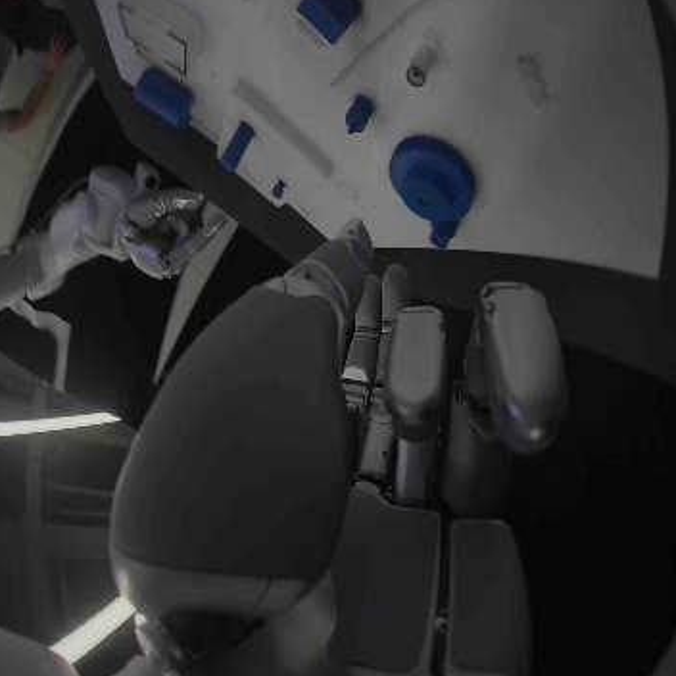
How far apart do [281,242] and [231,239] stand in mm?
940

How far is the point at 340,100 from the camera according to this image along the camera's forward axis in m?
0.15

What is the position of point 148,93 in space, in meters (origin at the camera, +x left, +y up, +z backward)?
(0.183, 0.199, -0.169)

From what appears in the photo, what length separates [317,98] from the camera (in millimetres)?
156

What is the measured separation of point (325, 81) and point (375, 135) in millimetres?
51

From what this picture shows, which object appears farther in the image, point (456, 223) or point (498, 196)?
point (456, 223)

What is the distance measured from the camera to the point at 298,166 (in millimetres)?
226

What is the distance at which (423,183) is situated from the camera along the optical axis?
0.15m

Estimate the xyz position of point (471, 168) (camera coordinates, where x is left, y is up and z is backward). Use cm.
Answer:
(-8.8, 8.6, -14.3)

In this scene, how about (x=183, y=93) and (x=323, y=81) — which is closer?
(x=323, y=81)

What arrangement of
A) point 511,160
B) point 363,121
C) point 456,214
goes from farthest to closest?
point 456,214, point 363,121, point 511,160

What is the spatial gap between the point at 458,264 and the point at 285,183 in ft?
0.66

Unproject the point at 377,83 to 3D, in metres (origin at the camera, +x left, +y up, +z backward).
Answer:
(-0.027, 0.119, -0.124)

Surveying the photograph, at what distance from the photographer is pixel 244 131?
7.57 inches

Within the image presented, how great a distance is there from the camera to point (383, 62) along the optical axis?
0.359 feet

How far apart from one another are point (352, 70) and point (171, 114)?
0.649 feet

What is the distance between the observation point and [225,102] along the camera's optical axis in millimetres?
198

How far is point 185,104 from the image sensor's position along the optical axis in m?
0.19

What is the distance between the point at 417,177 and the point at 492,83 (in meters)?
0.07

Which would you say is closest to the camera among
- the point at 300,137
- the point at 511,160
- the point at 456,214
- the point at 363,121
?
the point at 511,160

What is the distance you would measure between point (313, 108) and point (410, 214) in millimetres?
116

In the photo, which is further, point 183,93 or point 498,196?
point 183,93

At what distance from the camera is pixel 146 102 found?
17.4 centimetres
